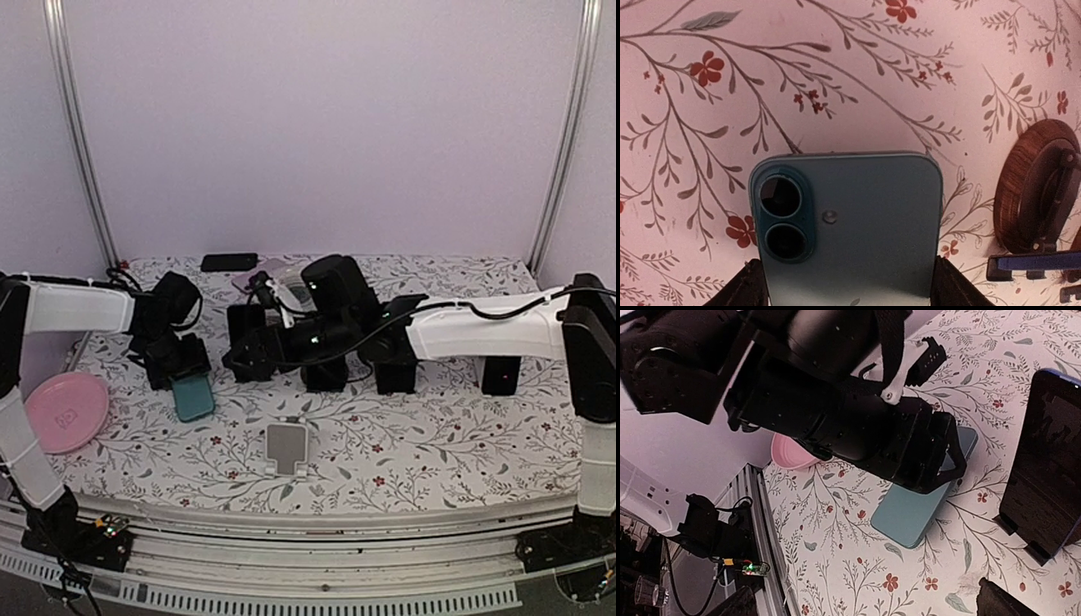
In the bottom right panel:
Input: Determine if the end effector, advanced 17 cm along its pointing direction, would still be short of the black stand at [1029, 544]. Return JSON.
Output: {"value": false}
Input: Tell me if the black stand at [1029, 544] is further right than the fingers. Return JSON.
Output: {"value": true}
